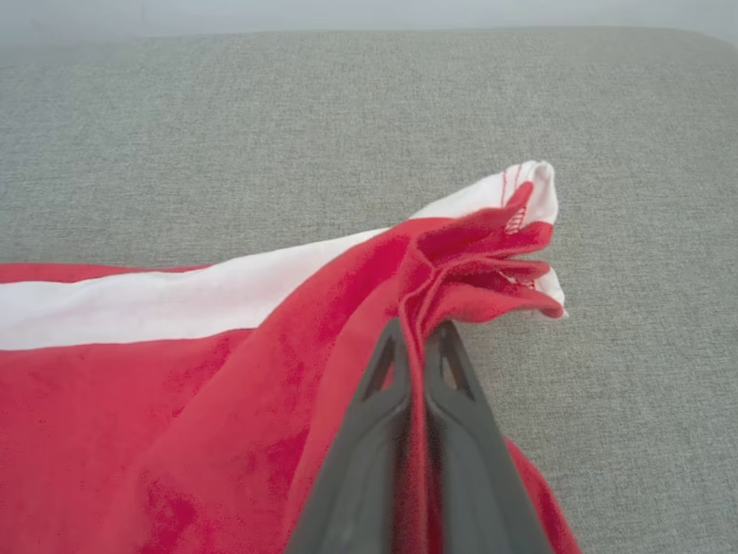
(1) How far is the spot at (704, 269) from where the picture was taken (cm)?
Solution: Close to 20.1 cm.
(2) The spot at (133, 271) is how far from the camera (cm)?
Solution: I'd say 21.1 cm.
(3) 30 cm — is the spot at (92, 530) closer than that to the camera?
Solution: Yes.
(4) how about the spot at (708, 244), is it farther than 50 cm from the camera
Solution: No.
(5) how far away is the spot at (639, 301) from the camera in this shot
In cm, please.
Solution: About 19.4 cm.
